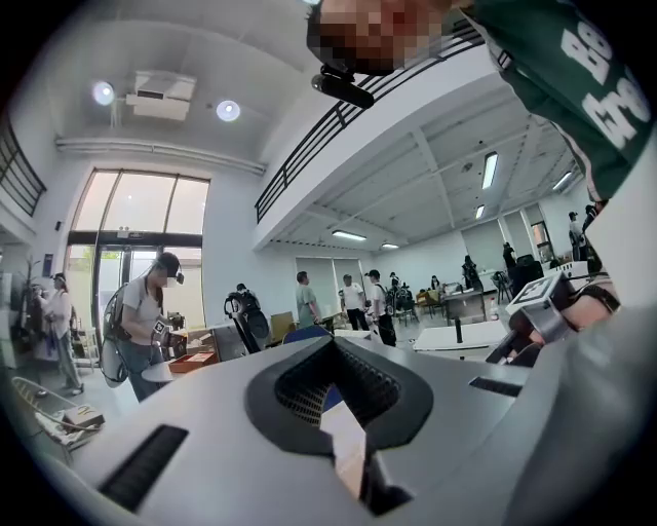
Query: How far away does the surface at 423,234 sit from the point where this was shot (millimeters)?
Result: It's 5070 mm away.
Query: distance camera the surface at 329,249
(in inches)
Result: Estimated at 209.3 in.
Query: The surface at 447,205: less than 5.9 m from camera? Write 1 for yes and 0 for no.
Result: 1
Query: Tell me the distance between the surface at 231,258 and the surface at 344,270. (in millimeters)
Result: Somewhere around 3661 mm.
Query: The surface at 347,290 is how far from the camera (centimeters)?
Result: The surface at 347,290 sits about 326.5 cm away.
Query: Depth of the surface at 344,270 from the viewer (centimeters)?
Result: I'd estimate 556.2 cm.
